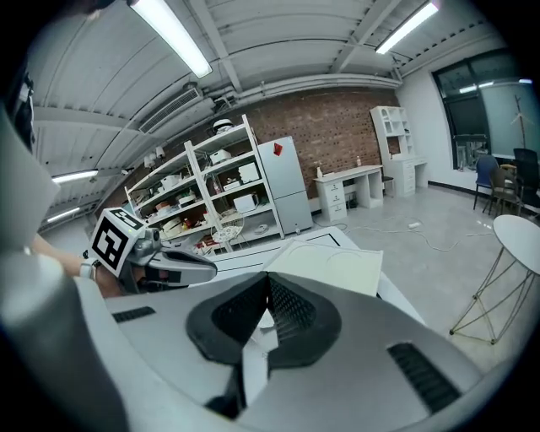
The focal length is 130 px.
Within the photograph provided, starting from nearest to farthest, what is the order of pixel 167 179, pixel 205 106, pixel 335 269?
pixel 335 269 → pixel 205 106 → pixel 167 179

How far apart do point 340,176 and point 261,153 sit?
1.325 m

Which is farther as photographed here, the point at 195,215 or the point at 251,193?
the point at 195,215

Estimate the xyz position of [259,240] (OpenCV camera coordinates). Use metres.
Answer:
(-0.197, 0.517, 2.265)

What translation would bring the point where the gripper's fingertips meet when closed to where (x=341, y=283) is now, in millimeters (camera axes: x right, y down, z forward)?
(135, 77, 89)

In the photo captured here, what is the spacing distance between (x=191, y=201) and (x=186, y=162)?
814 mm

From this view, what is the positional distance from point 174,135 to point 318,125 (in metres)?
2.981

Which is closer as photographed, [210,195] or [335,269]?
[335,269]

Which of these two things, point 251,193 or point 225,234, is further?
point 251,193

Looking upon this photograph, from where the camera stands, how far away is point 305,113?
2081mm

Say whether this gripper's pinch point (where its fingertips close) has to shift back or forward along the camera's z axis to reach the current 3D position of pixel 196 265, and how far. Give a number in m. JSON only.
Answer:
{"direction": "forward", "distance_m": 0.062}

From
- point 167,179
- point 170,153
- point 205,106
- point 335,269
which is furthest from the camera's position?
point 170,153

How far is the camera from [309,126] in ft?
7.078

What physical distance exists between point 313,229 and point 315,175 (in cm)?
109.9

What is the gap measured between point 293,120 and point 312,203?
172.3cm

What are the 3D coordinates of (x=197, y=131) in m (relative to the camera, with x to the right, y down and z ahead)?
(-1.520, -1.703, 2.201)

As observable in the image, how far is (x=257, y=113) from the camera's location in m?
2.100

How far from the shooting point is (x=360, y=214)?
2.001 meters

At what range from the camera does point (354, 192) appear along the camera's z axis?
7.926 ft

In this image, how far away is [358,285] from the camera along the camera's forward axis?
17.7cm

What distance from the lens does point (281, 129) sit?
2.189 m

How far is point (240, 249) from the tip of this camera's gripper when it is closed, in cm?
226.3

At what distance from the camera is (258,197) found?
2.456m

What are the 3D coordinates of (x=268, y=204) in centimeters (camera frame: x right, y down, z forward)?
(-2.7, -12.7, 208.0)

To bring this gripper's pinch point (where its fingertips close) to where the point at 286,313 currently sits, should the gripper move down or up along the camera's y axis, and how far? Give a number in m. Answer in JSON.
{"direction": "down", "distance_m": 0.018}

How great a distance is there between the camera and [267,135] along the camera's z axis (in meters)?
2.227

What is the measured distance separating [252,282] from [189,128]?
10.185 feet
